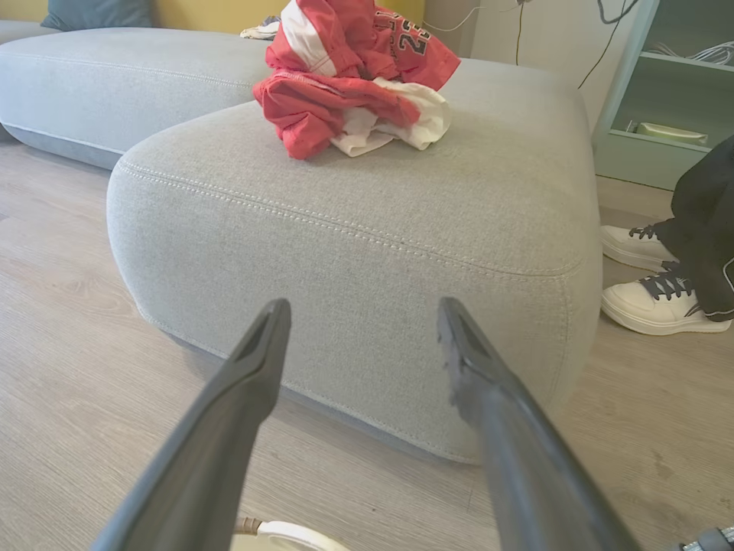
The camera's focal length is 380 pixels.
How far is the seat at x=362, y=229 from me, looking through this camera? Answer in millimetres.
319 millimetres.
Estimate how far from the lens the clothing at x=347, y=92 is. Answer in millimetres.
342 millimetres.
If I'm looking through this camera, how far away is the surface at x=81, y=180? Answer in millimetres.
1063 millimetres.
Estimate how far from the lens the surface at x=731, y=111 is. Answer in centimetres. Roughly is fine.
118 centimetres.
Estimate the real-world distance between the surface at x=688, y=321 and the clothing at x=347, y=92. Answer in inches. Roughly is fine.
31 inches.
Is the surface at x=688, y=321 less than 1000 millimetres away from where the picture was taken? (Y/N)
Y.
